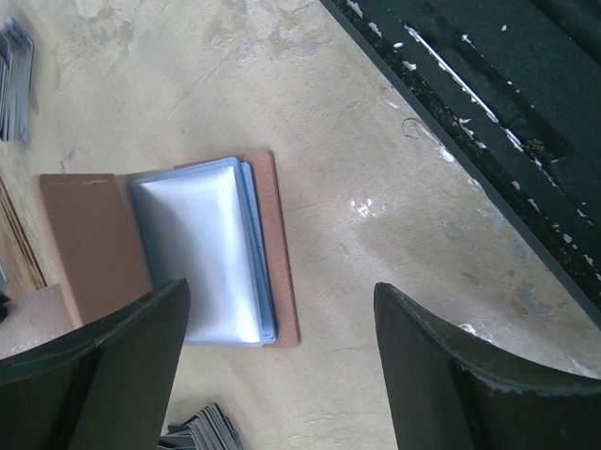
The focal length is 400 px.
**Which is the far one, the point at 204,394 or the point at 32,127?**
the point at 32,127

**For this image, determine the depth of the point at 382,188.**
6.7 in

**camera to the point at 580,342 distance pls**
5.3 in

**Which is nearest the camera out of the point at 358,81 and the point at 547,108?**
the point at 547,108

**Calculate the distance from the point at 358,81 to the point at 204,394.**
8.9 in

